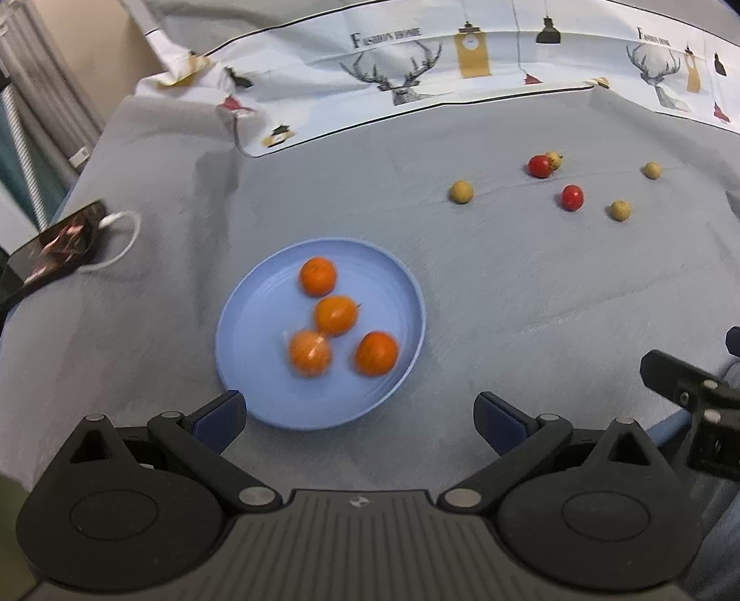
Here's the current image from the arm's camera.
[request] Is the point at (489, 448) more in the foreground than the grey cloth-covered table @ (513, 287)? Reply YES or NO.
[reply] YES
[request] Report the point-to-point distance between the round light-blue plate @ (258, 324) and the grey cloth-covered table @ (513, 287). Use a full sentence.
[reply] Measured in 3D, the distance from the round light-blue plate @ (258, 324) to the grey cloth-covered table @ (513, 287) is 25.8 cm.
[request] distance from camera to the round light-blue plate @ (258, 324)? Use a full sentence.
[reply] Seen from the camera, the round light-blue plate @ (258, 324) lies at a depth of 33.9 cm.
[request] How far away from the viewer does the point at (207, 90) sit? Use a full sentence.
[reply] The point at (207, 90) appears at a camera distance of 44.6 cm.
